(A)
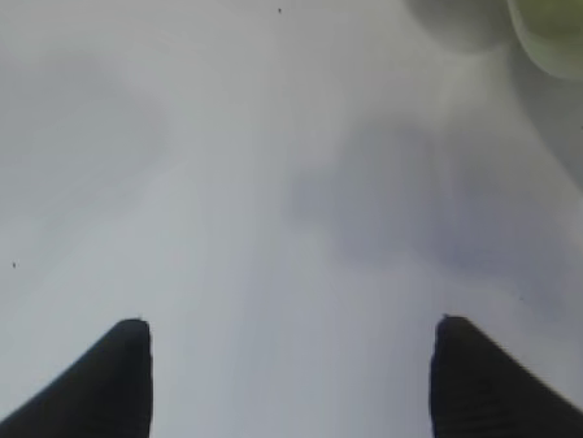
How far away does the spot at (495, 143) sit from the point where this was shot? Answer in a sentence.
Its depth is about 27.1 cm.
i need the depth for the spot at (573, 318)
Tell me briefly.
Around 26.7 cm.
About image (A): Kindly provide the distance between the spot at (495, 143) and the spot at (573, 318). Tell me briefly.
Roughly 7.8 cm in a straight line.
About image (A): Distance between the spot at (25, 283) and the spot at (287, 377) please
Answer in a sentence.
I get 10.8 cm.
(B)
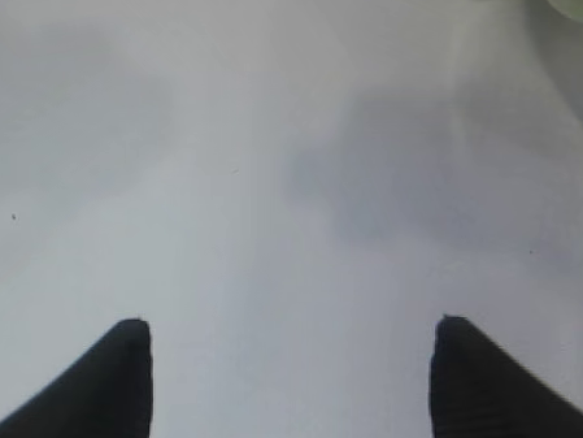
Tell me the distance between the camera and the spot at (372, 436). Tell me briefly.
Approximately 25.2 cm.
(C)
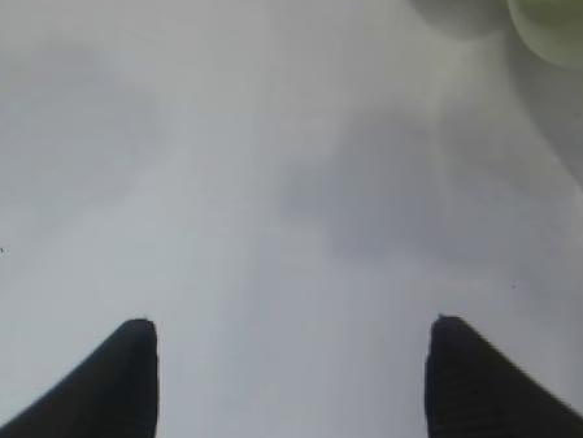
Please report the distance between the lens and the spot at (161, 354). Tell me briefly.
24.8 cm or so.
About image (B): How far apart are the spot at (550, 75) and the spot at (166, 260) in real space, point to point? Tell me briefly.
Somewhere around 17.3 cm.
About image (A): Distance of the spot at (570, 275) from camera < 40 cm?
yes
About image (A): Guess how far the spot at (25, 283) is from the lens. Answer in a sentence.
It's roughly 24.9 cm from the lens.
